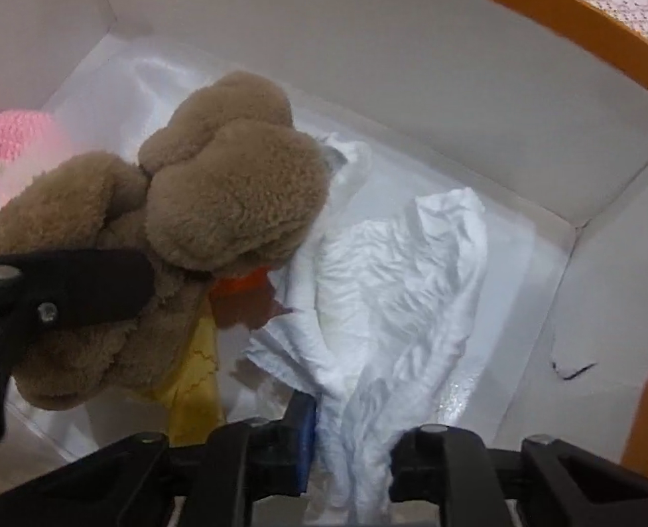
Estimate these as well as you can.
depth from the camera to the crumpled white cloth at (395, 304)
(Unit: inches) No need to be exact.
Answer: 5 in
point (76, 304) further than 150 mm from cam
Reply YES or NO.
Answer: NO
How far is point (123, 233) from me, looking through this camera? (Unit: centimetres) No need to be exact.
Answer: 13 cm
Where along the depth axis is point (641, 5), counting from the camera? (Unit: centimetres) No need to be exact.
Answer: 29 cm
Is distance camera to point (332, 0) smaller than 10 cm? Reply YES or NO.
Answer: NO
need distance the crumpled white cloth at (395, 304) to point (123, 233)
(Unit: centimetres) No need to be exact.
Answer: 7 cm
